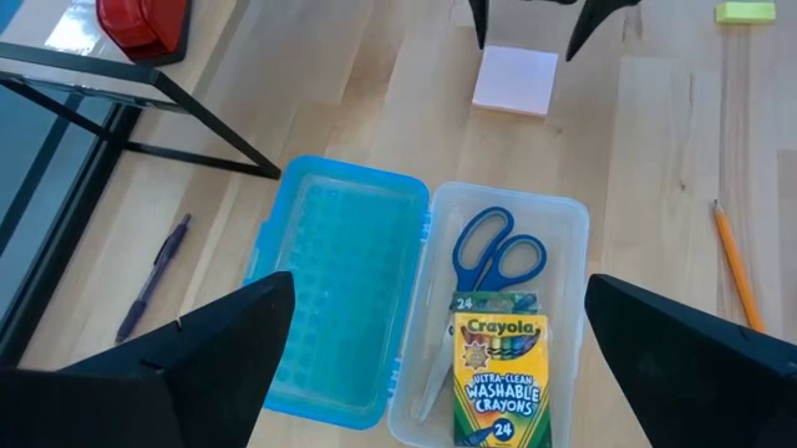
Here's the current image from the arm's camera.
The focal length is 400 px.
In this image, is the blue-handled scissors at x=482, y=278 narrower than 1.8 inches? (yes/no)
No
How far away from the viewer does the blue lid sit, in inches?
15.1 inches, roughly.
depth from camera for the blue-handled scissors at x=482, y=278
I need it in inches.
Looks like 14.1 inches.
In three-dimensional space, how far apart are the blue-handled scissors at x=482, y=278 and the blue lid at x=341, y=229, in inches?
approx 5.4 inches
